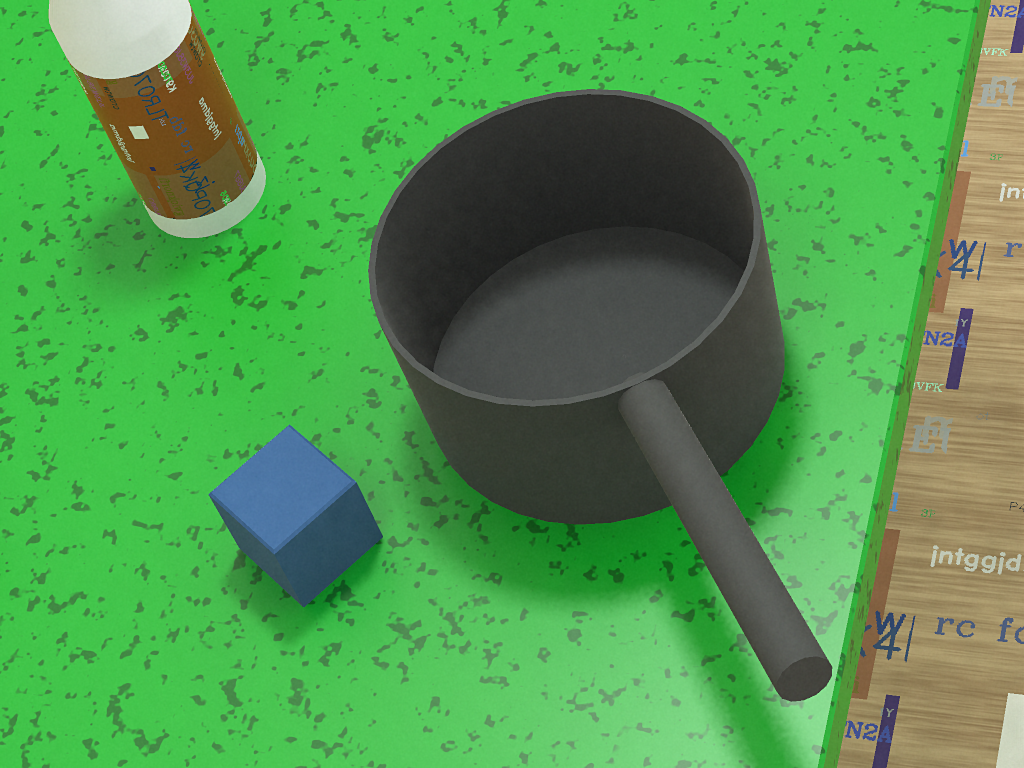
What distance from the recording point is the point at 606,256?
119.4cm

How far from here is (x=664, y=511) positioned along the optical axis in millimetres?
1110

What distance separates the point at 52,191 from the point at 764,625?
0.529 m

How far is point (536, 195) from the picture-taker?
46.49 inches

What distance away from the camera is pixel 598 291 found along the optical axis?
46.57 inches

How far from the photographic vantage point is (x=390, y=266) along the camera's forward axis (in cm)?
112.2

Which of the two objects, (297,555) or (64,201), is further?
(64,201)

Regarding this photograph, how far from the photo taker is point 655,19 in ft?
4.199

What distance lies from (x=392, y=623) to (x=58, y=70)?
0.409m

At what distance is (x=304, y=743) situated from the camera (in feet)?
3.551

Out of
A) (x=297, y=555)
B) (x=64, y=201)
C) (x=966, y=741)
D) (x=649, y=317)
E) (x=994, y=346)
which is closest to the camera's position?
(x=297, y=555)

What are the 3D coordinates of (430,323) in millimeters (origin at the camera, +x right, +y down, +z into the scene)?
(-37, -28, 1172)

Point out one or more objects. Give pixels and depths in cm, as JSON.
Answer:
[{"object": "pot", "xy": [590, 300], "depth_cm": 118.1}]

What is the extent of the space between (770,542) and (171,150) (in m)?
0.345

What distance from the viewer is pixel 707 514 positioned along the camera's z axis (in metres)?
0.973

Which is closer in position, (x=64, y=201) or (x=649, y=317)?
(x=649, y=317)

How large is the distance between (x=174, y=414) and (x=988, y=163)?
999 millimetres

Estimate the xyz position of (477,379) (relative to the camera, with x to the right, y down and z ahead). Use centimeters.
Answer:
(-1.6, -0.2, 116.9)
